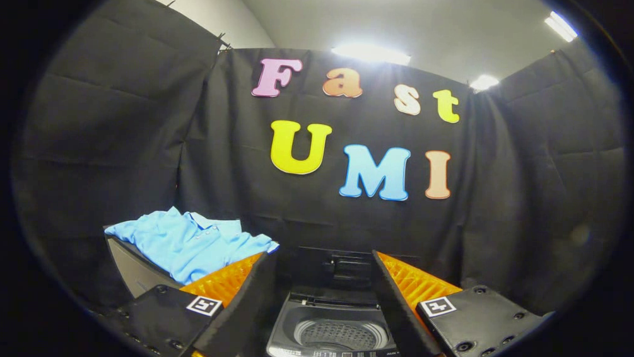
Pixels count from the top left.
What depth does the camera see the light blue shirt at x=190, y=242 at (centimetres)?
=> The light blue shirt at x=190, y=242 has a depth from the camera of 37.0 centimetres.
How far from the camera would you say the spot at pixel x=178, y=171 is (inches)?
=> Along the camera's viewing axis, the spot at pixel x=178, y=171 is 35.8 inches out.
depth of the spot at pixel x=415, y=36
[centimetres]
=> Measured from the camera, the spot at pixel x=415, y=36 is 178.8 centimetres away.
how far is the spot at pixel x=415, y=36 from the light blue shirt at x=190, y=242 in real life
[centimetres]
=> The 3D distance between the light blue shirt at x=190, y=242 and the spot at pixel x=415, y=36 comes to 305.6 centimetres.
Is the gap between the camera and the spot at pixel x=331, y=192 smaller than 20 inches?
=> no
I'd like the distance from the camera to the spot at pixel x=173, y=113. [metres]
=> The camera is separated from the spot at pixel x=173, y=113 by 0.830 metres.
